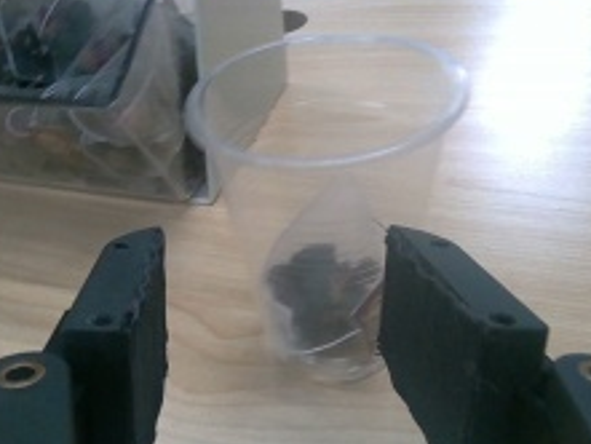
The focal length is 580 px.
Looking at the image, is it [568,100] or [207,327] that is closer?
[207,327]

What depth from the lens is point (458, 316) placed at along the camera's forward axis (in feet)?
0.26

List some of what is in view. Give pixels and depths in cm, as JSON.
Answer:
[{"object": "cup", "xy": [330, 172], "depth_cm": 13.1}]

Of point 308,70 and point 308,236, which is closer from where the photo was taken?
point 308,236

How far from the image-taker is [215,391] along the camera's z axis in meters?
0.19

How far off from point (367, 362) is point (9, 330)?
0.14 m

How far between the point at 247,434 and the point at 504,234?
13.2cm

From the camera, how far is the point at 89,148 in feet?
0.80

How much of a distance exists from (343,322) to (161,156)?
0.11 meters

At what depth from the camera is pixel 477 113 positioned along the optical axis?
1.038ft

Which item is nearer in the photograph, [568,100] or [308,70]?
[308,70]

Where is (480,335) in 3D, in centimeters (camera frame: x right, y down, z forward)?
(2.3, 1.4, 7.5)

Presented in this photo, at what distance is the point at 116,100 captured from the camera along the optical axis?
199mm

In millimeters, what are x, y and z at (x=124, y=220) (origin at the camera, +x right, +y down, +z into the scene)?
(-81, -1, 268)

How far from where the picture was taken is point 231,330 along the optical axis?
21.3cm

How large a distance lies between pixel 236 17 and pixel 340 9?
0.634 feet

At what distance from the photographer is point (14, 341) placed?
21.5 centimetres

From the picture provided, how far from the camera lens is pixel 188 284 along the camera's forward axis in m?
0.23
